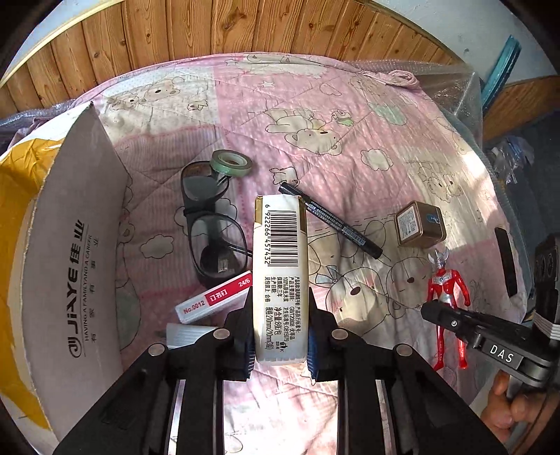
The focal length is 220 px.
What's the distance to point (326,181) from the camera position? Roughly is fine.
Roughly 26cm.
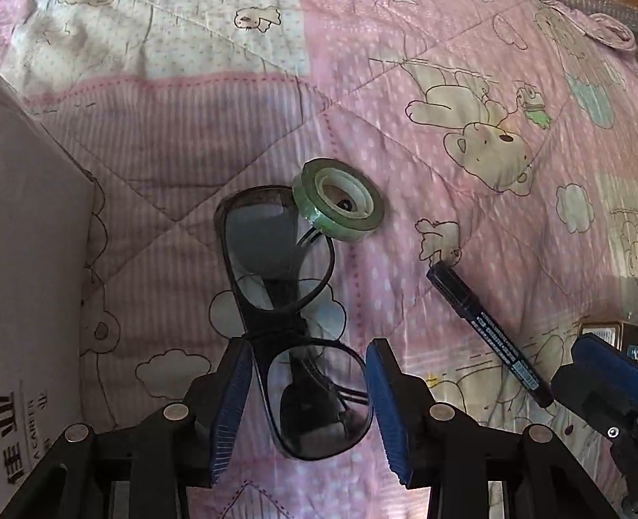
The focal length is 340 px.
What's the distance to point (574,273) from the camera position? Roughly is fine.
Roughly 22cm.
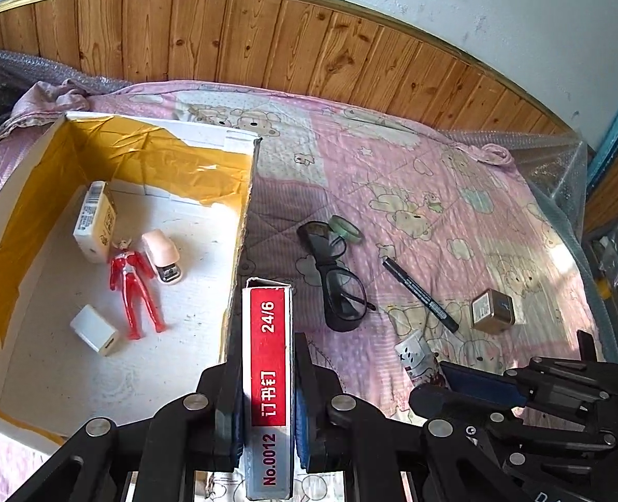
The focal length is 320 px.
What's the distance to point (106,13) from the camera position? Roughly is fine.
Roughly 35cm.
